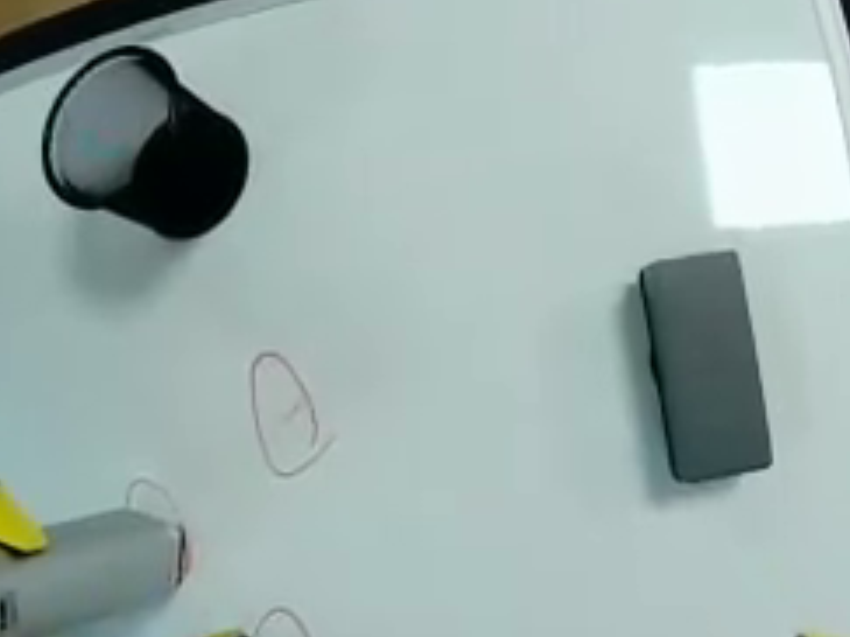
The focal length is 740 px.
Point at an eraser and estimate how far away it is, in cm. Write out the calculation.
Position in the image: (708, 365)
Edges: (686, 256), (723, 477)
Span in pixels = sqrt((723 - 686)**2 + (477 - 256)**2) = 224 px
Physical span ~ 10.9 cm
Depth = focal length * physical span / span in pixels = 740 * 10.9 / 224 = 36.0 cm
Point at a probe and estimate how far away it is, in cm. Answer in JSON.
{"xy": [40, 586], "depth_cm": 27.3}
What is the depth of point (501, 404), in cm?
39.4
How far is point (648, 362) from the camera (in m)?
0.386
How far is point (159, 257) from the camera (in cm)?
41.6
